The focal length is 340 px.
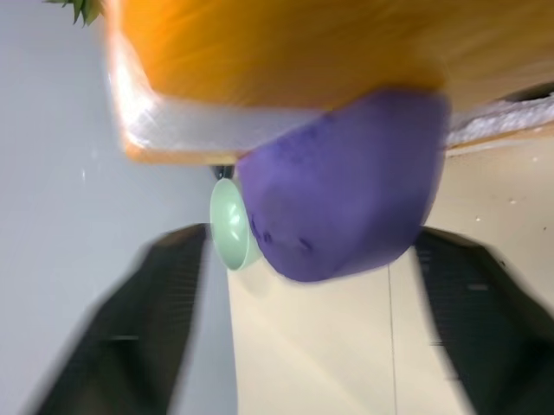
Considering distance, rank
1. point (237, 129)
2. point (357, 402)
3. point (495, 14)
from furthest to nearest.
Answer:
point (357, 402) → point (237, 129) → point (495, 14)

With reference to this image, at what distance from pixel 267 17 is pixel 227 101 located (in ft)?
0.071

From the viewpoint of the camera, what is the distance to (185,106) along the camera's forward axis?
0.069 metres

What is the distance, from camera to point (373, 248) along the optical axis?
0.079 metres

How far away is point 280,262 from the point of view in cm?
10.1

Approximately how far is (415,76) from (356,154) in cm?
1.9

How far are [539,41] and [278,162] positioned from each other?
2.30 inches

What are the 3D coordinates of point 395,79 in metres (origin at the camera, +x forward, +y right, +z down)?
(0.065, 0.023, -0.025)

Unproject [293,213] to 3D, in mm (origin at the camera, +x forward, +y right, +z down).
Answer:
(87, 5, 1)

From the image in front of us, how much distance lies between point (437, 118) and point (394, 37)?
0.024m

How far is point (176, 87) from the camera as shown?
65mm

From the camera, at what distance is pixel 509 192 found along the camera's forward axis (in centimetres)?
22.3

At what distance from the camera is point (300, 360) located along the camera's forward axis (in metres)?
0.463

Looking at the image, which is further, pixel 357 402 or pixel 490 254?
pixel 357 402

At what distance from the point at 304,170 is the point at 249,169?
0.024 meters

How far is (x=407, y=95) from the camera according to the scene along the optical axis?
68 mm

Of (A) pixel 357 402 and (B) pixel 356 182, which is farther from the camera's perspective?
(A) pixel 357 402

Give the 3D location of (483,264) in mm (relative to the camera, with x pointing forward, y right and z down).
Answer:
(72, 44, 12)

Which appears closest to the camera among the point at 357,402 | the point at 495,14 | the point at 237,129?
the point at 495,14

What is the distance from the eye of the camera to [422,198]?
0.078m

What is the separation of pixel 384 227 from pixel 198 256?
4.8 centimetres

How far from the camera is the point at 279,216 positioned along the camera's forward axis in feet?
0.301
